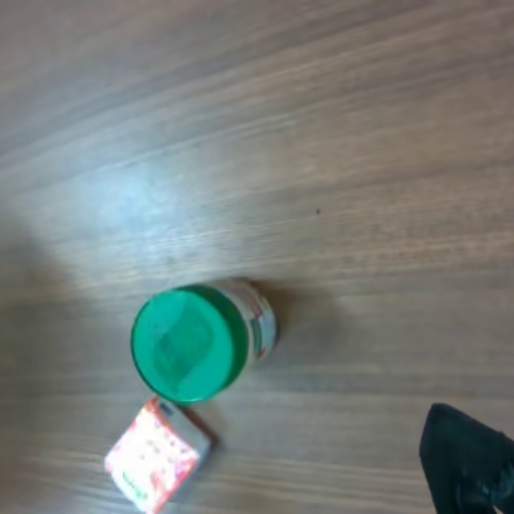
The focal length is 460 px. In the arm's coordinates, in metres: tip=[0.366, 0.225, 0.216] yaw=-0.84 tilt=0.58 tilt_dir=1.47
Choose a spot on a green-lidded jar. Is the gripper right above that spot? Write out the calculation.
Green-lidded jar: at (192, 343)
Spot straight below the gripper: (341, 307)
Gap right in the picture ≈ -0.071 m
Gap up in the picture ≈ -0.015 m
Picture right, in the arm's axes = (cos(yaw), sin(yaw)) = (cos(-0.84), sin(-0.84)) = (0.667, -0.745)
Picture up, in the arm's axes = (-sin(yaw), cos(yaw)) = (0.745, 0.667)
Move = gap right × picture right + gap up × picture up = -0.071 × (0.667, -0.745) + (-0.015) × (0.745, 0.667) = (-0.059, 0.043) m
Goal = tip + move = (0.366, 0.225) + (-0.059, 0.043) = (0.307, 0.268) m
Distance to move = √((-0.059)² + 0.043²) = 0.073 m
Lined up (within 0.02 m)? 0.073 ≥ 0.02, so no
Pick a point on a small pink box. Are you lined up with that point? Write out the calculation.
Small pink box: at (162, 456)
Spot straight below the gripper: (341, 307)
Gap right in the picture ≈ -0.123 m
Gap up in the picture ≈ -0.114 m
Picture right, in the arm's axes = (cos(yaw), sin(yaw)) = (cos(-0.84), sin(-0.84)) = (0.667, -0.745)
Picture up, in the arm's axes = (-sin(yaw), cos(yaw)) = (0.745, 0.667)
Move = gap right × picture right + gap up × picture up = -0.123 × (0.667, -0.745) + (-0.114) × (0.745, 0.667) = (-0.167, 0.016) m
Goal = tip + move = (0.366, 0.225) + (-0.167, 0.016) = (0.199, 0.241) m
Distance to move = √((-0.167)² + 0.016²) = 0.168 m
Lined up (within 0.02 m)? 0.168 ≥ 0.02, so no
